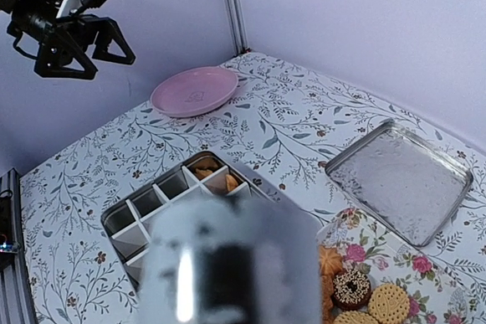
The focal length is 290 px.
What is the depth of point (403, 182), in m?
0.35
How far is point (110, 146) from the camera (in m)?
0.55
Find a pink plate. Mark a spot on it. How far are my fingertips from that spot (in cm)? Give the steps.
Where the fingertips would meet: pixel (231, 314), depth ≈ 9.3 cm
Pink plate: pixel (199, 90), depth ≈ 63.2 cm
Ahead = object depth - fingertip depth = 63.2 - 9.3 = 53.9 cm
Right of the fingertips ≈ -6.5 cm
Down from the fingertips ≈ -23.0 cm
Straight-line distance = √(ahead² + right² + down²) = √(53.9² + (-6.5)² + (-23.0)²) = 59.0 cm
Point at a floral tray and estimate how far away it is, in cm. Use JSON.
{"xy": [442, 305], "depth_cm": 22.5}
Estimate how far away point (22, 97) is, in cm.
52.9
